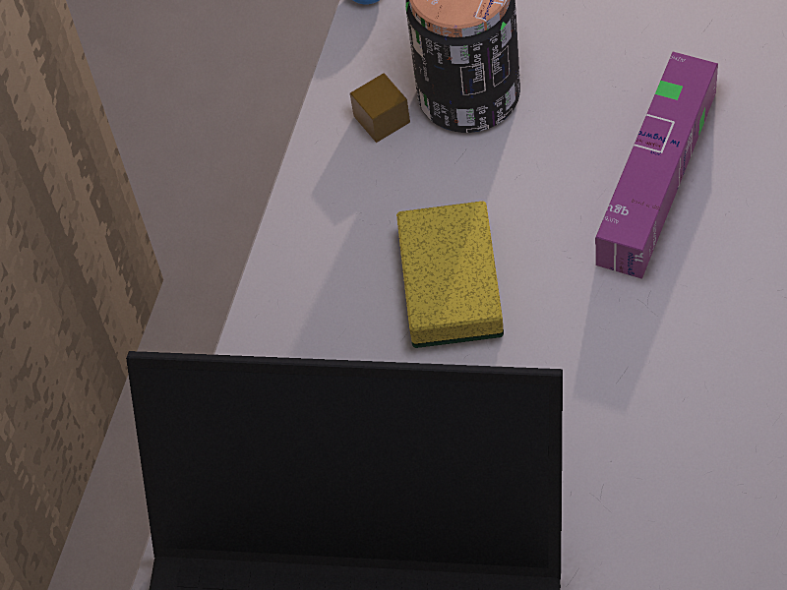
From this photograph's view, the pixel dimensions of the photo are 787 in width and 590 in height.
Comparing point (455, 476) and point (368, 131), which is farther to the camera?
point (368, 131)

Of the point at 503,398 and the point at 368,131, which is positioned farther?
the point at 368,131

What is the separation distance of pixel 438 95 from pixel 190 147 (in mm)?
1029

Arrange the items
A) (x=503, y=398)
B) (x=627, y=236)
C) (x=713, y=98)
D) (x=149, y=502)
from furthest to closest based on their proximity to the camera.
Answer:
(x=713, y=98) > (x=627, y=236) > (x=149, y=502) > (x=503, y=398)

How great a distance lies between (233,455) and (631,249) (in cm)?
36.4

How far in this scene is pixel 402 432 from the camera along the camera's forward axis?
1.47m

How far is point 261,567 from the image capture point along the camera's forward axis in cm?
155.9

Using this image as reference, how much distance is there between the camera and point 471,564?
1537 millimetres

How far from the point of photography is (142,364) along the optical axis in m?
1.47

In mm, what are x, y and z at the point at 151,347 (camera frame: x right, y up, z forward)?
(-297, -64, 2553)

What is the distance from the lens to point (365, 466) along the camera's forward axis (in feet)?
4.90

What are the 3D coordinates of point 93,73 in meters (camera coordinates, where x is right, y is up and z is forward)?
(-0.399, 0.295, 2.778)

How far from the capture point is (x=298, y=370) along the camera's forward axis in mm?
1452

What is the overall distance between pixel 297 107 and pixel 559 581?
129.4cm

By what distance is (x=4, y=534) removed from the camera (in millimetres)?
2237

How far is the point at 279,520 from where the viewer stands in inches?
60.41

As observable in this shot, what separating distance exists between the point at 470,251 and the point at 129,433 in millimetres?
935

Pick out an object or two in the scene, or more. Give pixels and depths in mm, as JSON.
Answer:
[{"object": "block", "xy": [380, 107], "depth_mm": 1737}, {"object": "sponge", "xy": [450, 274], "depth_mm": 1654}]
